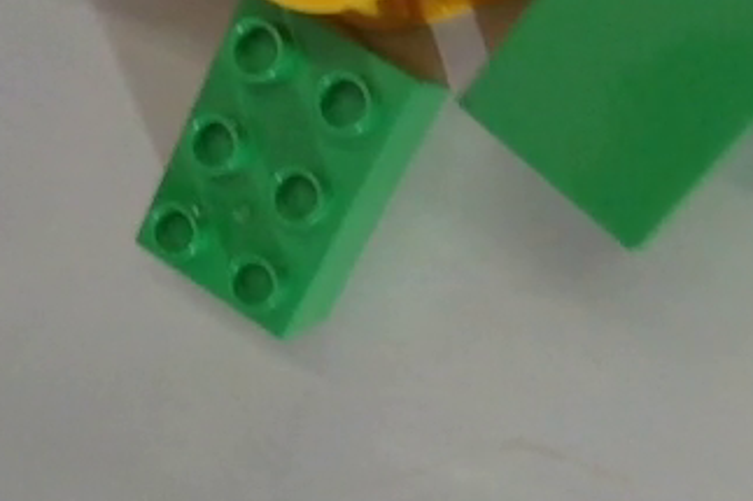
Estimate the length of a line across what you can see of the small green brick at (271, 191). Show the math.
True span ~ 4.6 cm
Endpoints: (219, 296), (350, 36)
Span in the image = sqrt((350 - 219)**2 + (296 - 36)**2) = 291 px
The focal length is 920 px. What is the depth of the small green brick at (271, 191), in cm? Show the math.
Distance from the camera = focal length * true span / span in the image = 920 * 4.6 / 291 = 14.5 cm
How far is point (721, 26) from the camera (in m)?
0.111
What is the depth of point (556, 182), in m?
0.121
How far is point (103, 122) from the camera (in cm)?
17.4
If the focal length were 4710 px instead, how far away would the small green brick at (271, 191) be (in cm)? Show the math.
Distance from the camera = focal length * true span / span in the image = 4710 * 4.6 / 291 = 74.5 cm
